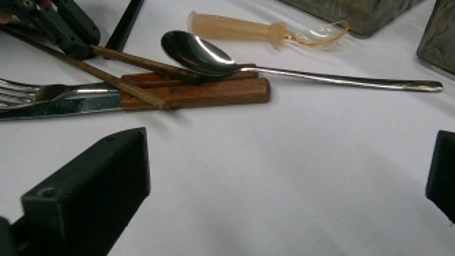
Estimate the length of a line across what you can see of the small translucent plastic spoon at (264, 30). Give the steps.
Physical size: about 12.5 cm
Opposite edges: (188, 26), (343, 35)
Apparent size = sqrt((343 - 188)^2 + (35 - 26)^2) = 155 px
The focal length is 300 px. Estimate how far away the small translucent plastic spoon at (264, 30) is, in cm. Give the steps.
Depth = focal length * physical size / apparent size = 300 * 12.5 / 155 = 24.2 cm
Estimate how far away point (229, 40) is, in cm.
24.2
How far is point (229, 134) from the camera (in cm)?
17.8
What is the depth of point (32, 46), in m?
0.266
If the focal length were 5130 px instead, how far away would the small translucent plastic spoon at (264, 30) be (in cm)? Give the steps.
Depth = focal length * physical size / apparent size = 5130 * 12.5 / 155 = 413.7 cm
